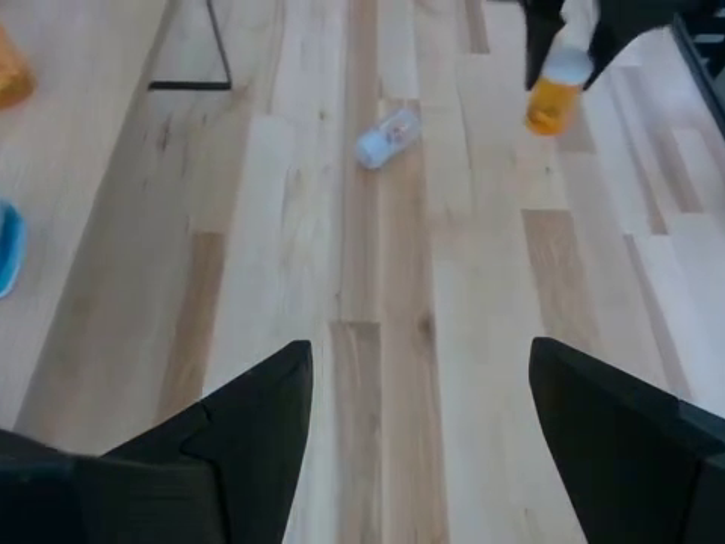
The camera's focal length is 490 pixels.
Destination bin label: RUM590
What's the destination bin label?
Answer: The destination bin label is RUM590.
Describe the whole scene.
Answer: Two dark gripper fingers stand apart in the foreground over a pale wooden surface made of strips. A small clear container with a pale cap lies on the wood, and at the upper right another dark gripper holds an orange bottle with a white cap. Part of an orange object and a blue object show at the left edge.
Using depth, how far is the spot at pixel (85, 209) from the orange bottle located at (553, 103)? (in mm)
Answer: 403 mm
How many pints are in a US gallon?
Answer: 8 US pints
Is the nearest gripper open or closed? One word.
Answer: Open
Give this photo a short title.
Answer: Small bottles over a wooden surface
